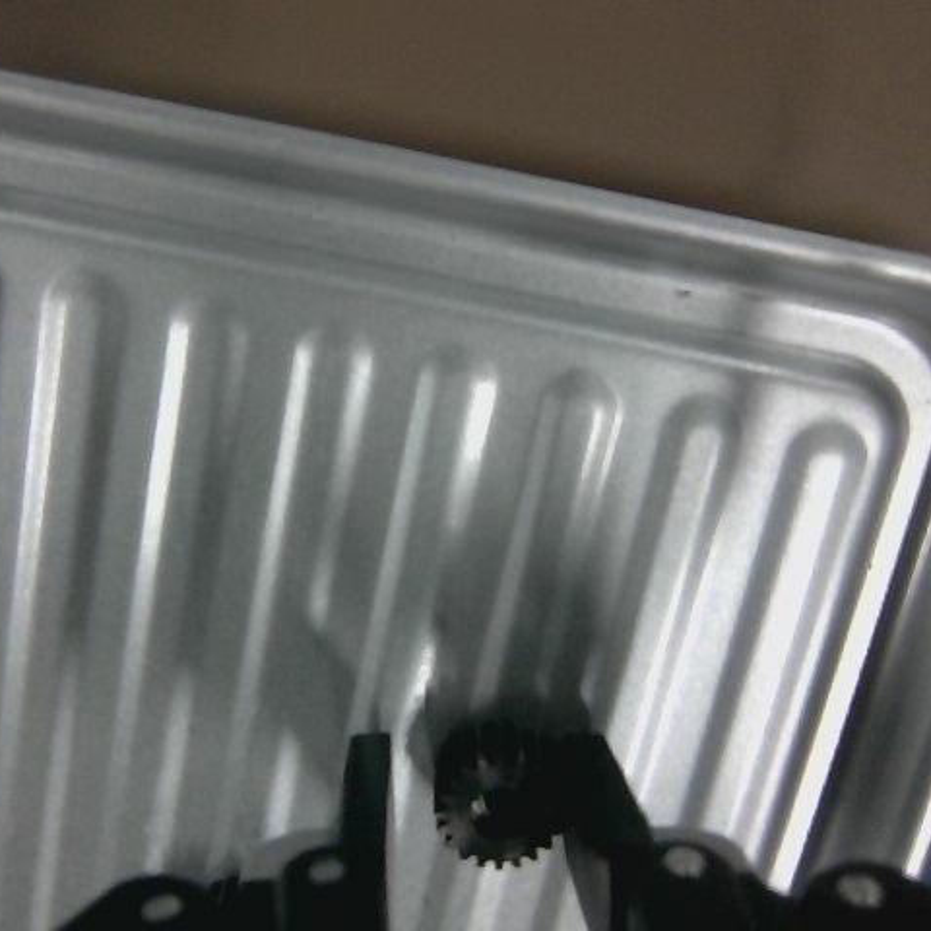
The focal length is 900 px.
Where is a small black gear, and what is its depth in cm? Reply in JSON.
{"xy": [493, 805], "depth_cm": 14.5}
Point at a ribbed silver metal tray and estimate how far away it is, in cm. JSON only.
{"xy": [225, 445], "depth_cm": 15.0}
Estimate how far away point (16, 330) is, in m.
0.147
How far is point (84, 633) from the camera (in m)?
0.157
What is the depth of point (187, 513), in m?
0.152
